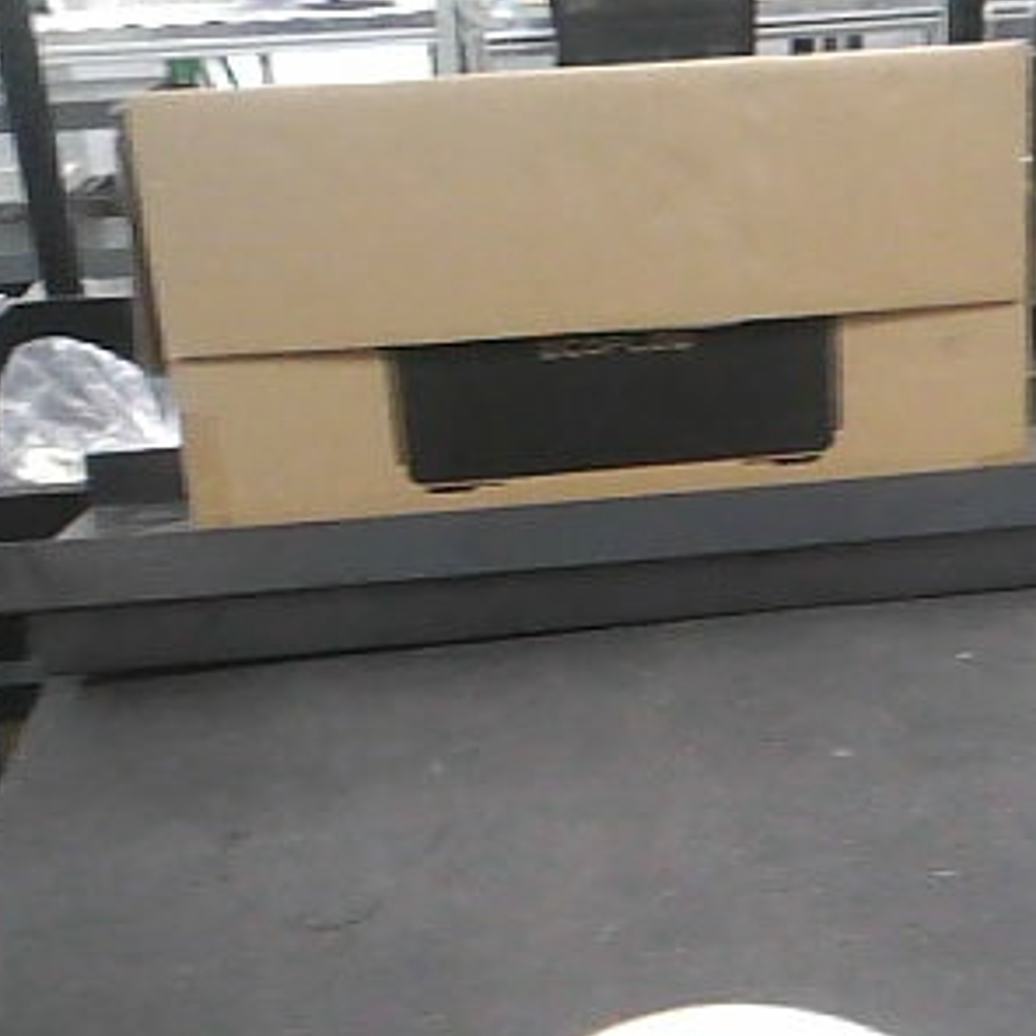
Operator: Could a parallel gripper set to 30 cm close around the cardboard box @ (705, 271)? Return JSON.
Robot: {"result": true}
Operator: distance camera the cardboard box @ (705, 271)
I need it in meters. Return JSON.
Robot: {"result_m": 0.911}
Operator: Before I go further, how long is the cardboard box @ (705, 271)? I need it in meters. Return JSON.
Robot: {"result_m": 0.459}
